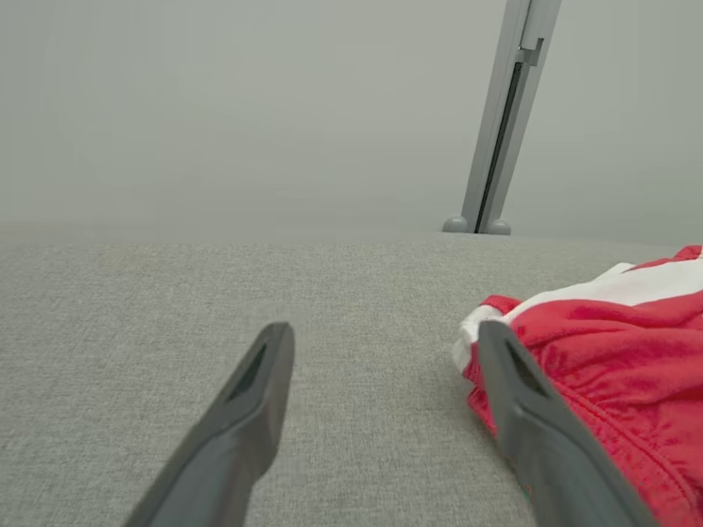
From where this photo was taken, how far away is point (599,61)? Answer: 62.2 centimeters
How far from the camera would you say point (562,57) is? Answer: 62.1 centimeters
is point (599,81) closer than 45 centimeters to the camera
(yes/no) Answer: no
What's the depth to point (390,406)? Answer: 21.2 centimeters
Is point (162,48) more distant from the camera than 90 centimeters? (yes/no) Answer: no
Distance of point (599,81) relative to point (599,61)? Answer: 2.6 centimeters
